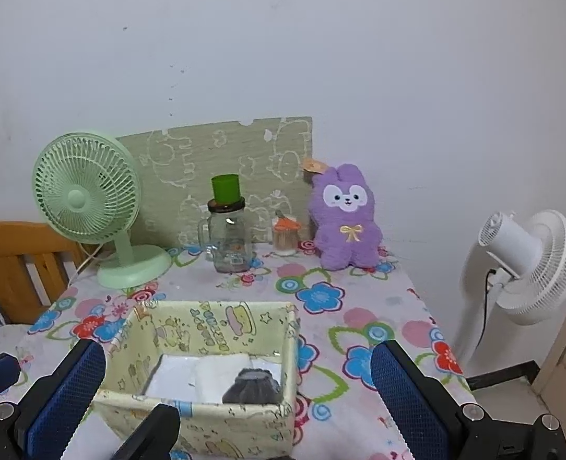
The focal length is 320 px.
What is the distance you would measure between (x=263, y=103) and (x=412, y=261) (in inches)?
20.91

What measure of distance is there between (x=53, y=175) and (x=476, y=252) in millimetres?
1016

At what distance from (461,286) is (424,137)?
0.450 metres

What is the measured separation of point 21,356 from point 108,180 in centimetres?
34.2

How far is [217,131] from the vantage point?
26.09 inches

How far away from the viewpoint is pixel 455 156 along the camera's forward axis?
2.279 ft

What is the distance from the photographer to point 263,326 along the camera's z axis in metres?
0.369

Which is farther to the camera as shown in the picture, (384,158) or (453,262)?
(453,262)

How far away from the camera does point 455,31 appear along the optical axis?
1.891 feet

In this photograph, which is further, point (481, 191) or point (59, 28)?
point (481, 191)

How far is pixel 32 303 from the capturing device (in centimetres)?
78.4

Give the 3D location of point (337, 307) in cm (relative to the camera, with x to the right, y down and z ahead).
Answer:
(9.0, 12.4, 50.8)

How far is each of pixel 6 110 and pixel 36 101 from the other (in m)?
0.122

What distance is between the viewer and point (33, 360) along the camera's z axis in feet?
1.210

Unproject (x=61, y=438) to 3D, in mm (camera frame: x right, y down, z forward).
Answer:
(-61, 59, 60)

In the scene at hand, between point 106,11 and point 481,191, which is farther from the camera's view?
point 481,191

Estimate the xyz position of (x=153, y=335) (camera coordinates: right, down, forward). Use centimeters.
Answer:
(-16.4, 13.6, 37.2)

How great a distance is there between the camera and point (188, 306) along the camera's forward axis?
365mm

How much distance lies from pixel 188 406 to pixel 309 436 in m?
0.147

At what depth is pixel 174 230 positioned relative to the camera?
0.743 m

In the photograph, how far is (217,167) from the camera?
0.692 meters
